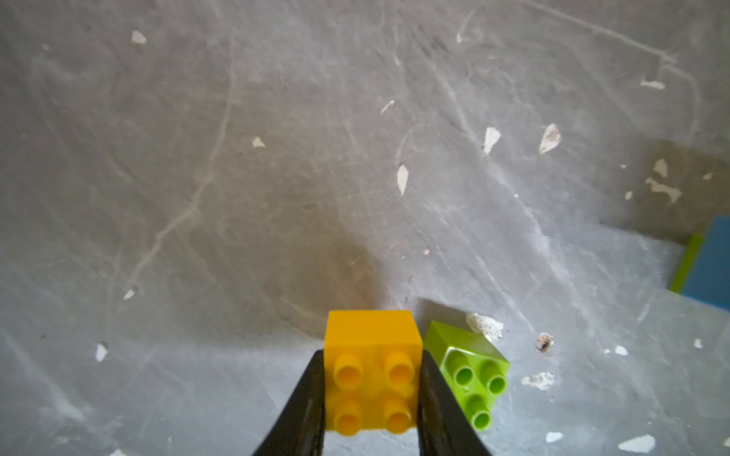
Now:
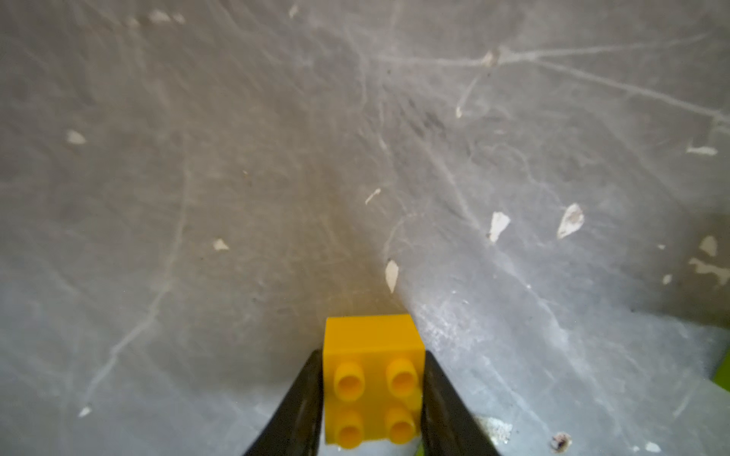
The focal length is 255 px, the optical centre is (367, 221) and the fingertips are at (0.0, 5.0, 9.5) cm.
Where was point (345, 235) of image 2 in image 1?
[364, 140]
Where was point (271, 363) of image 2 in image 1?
[297, 256]
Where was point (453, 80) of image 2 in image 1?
[455, 10]
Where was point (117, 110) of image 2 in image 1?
[176, 15]
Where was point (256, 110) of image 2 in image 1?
[293, 23]
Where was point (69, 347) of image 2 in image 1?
[118, 231]
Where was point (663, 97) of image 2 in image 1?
[621, 37]
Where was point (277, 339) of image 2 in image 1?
[304, 232]
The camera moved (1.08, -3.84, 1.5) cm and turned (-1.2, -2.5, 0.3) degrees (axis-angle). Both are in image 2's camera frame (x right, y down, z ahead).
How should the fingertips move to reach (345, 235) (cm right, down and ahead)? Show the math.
In image 1: (364, 140)
Lens distortion: small
With the camera's turn undone = (364, 140) rotated by (1.2, 2.5, -0.3) degrees = (375, 134)
Disparity in y = 134 - 235 = -101 px
Pixels from centre = 134 - 221 = -87 px
Depth = (focal length × move down - pixels from centre × move ahead) / disparity = (255 × (-3.84) - (-87) × 1.5) / (-101) = (-979.2 - (-130.5)) / (-101) = -848.7 / (-101) = 8.4 cm
Right of the camera = (x - centre x) × depth / focal length = (345 - 367) × 8.4 / 255 = -0.7 cm
Down from the camera = (y - centre y) × depth / focal length = (235 - 221) × 8.4 / 255 = 0.5 cm
From the fingertips = (right, down, depth) - fingertips = (-0.7, 0.5, 8.4) - (0.0, 5.0, 9.5) = (-0.7, -4.5, -1.1) cm
If I closed now, would that point be between the fingertips? no
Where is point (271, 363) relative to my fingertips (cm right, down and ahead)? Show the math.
In image 1: (297, 256)
Lens distortion: small
With the camera's turn undone = (297, 256) rotated by (1.2, 2.5, -0.3) degrees = (309, 251)
Disparity in y = 251 - 363 = -112 px
Pixels from centre = 251 - 221 = 30 px
Depth = (focal length × move down - pixels from centre × move ahead) / disparity = (255 × (-3.84) - 30 × 1.5) / (-112) = (-979.2 - 45) / (-112) = -1024.2 / (-112) = 9.1 cm
Right of the camera ≈ -3.4 cm
Down from the camera ≈ 4.7 cm
From the fingertips = (right, down, depth) - fingertips = (-3.4, 4.7, 9.1) - (0.0, 5.0, 9.5) = (-3.4, -0.3, -0.4) cm
If I closed now, would that point be between the fingertips? maybe
